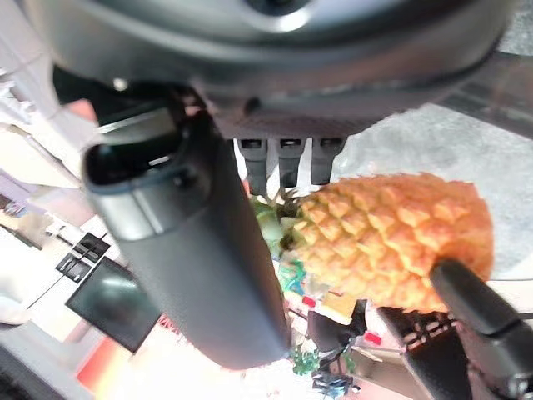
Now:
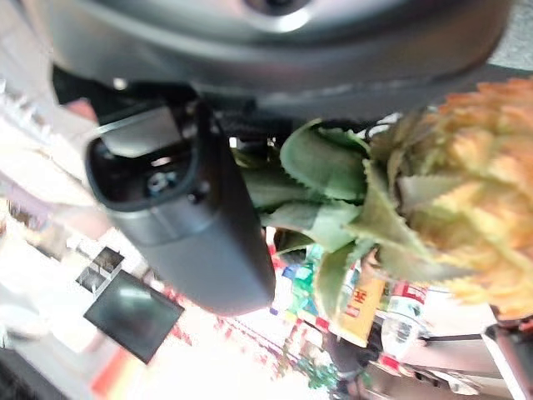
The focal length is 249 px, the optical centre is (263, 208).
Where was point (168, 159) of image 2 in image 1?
on the gripper
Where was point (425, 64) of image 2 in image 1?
on the gripper
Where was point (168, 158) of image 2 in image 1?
on the gripper
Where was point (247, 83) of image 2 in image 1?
on the gripper
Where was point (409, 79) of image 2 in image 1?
on the gripper
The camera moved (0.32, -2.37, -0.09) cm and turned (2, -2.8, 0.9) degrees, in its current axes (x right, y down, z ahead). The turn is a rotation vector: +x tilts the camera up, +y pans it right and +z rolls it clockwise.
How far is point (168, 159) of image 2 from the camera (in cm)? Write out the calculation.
Same point in image 1: it moves with the camera, so can't triangulate
Estimated depth ~ 5.3 cm
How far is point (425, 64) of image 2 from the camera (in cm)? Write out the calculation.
Same point in image 1: it moves with the camera, so can't triangulate
Estimated depth ~ 4.7 cm
